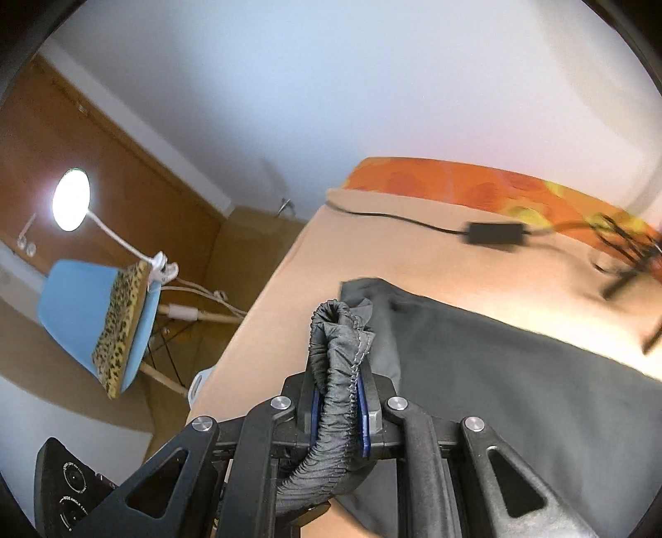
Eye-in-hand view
**Find the distance between pixel x=495, y=103 and the camera. In centimetres, please. Reply in plain English.**
19.0 cm from the camera.

**i need the depth for pixel x=325, y=184
In centimetres, please. Reply in plain English.**
The depth is 63.9 cm.

**I'd like the distance from the camera to pixel x=356, y=390. In centimetres, please. Reply in plain English.**
That's 8.7 cm.

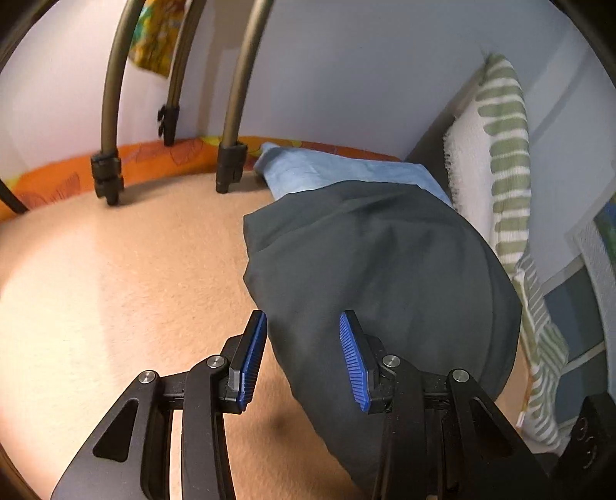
**Find the distance between pixel x=487, y=175 and the camera. In centimetres, please. Reply in plain English.**
32.5 cm from the camera.

**i need the depth for pixel x=365, y=125
In centimetres, please. Reply in plain English.**
The depth is 33.4 cm.

**I'd like the distance from the camera to pixel x=387, y=402. In centimetres, please. Reply in plain English.**
That's 6.2 cm.

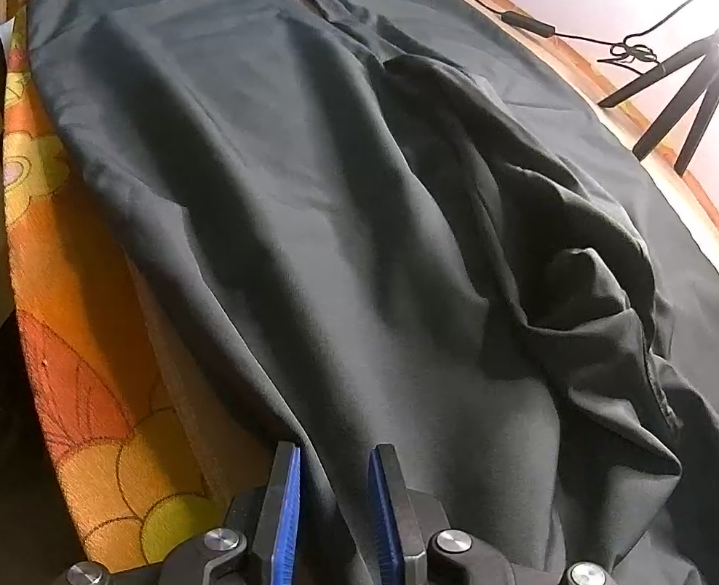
**Find the distance between pixel x=154, y=183 and the camera. In centimetres, please. Reply in plain English.**
17.2 cm from the camera.

**i need the depth for pixel x=247, y=222
In centimetres, please. Reply in plain English.**
The depth is 16.1 cm.

**I'd like the distance from the camera to pixel x=138, y=90. In centimetres, please. Reply in plain English.**
That's 19.9 cm.

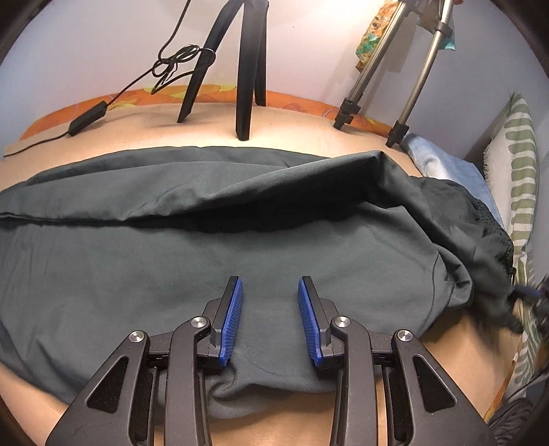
**Find the distance between pixel x=168, y=267 and the camera. In centimetres, please. Reply in plain English.**
11.0 cm from the camera.

**i need the depth for pixel x=223, y=196
In centimetres, please. Reply in plain English.**
The depth is 12.5 cm.

**I'd like the distance from the camera to pixel x=263, y=54. In centimetres, please. Reply in plain English.**
That's 17.5 cm.

